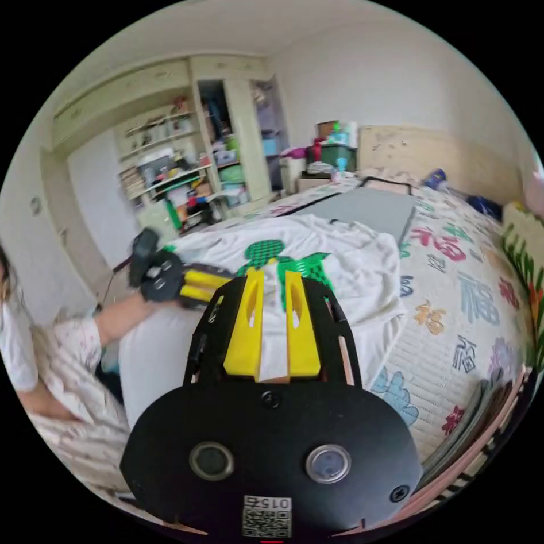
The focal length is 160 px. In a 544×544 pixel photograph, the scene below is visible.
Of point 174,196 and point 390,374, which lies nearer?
point 390,374

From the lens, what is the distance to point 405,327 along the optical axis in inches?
15.40

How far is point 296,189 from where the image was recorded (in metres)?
3.879

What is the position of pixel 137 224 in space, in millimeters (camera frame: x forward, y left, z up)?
(3672, 3949, 1422)

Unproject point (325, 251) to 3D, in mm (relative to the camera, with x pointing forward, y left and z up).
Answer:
(754, -260, 100)

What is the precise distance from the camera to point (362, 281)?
1.818 feet

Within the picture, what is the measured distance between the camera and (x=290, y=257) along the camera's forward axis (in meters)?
0.759

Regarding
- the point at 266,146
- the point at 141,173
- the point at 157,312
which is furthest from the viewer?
the point at 266,146

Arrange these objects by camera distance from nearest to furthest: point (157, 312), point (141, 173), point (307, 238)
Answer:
point (157, 312) < point (307, 238) < point (141, 173)

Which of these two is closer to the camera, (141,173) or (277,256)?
(277,256)

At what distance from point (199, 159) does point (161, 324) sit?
14.767ft

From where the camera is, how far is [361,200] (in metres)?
1.392

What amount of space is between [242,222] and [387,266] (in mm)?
1216

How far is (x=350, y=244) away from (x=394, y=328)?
0.476 m

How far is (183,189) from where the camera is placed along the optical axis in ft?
12.517

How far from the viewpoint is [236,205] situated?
4459 millimetres

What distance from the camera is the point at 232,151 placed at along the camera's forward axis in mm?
3668

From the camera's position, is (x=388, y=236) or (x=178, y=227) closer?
(x=388, y=236)

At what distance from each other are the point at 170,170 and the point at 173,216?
1258 millimetres

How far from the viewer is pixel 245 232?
1070mm

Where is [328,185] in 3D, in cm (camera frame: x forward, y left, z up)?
(227.6, -89.8, 136.9)

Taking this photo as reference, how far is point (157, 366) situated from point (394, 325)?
79.6 centimetres

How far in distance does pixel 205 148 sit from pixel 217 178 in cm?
89.7
